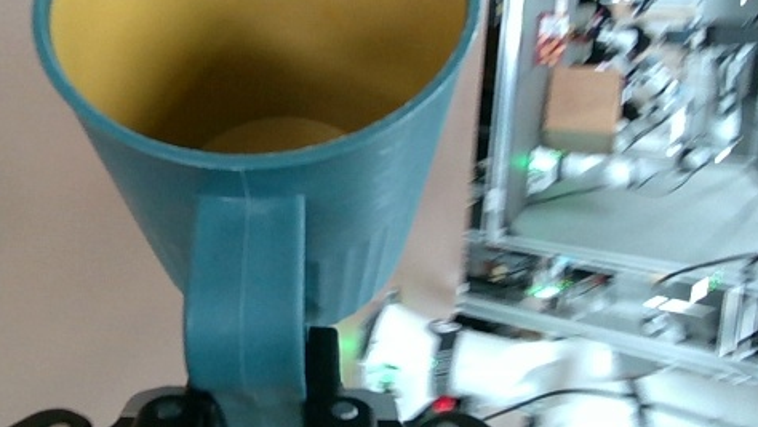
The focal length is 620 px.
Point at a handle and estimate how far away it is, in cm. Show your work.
Position in the image: (247, 320)
Edges: (184, 315), (304, 315)
Span in pixels = 304 − 184 = 120 px
Actual span ≈ 1.8 cm
Distance = focal length × actual span ÷ span in pixels = 620 × 1.8 ÷ 120 = 9.3 cm
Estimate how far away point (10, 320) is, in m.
0.41
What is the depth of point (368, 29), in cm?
14.8
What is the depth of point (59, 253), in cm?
44.7
